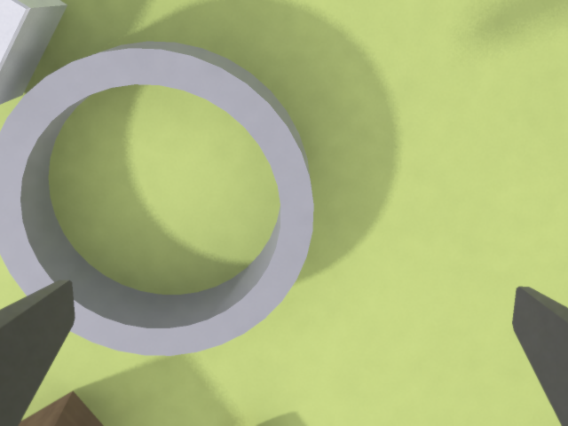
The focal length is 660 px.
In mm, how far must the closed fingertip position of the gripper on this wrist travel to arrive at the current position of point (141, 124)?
100

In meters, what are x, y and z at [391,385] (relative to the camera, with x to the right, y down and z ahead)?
(0.040, 0.064, 0.243)

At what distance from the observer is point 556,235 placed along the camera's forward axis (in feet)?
0.734

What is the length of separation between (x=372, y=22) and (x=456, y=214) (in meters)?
0.070

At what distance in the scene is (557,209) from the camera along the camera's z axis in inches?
8.69

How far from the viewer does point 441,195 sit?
8.63 inches

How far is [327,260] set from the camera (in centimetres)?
22.7

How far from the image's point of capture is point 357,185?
0.716ft

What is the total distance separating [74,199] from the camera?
0.721ft

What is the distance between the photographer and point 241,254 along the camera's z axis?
0.742ft

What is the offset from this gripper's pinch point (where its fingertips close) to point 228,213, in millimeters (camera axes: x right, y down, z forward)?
(-21, -19, 84)

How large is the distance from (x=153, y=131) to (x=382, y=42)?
7.7 centimetres

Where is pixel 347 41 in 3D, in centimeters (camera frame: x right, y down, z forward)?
(2.0, -5.3, 20.3)

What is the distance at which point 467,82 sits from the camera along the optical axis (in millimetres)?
207

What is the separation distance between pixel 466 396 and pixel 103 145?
0.520 ft

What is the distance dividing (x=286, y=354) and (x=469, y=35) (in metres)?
0.126

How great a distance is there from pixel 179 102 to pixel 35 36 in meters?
0.045

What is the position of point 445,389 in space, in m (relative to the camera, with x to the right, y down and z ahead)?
(0.060, 0.066, 0.244)

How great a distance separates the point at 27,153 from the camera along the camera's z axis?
0.624 ft

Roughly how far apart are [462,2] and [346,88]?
0.044 metres
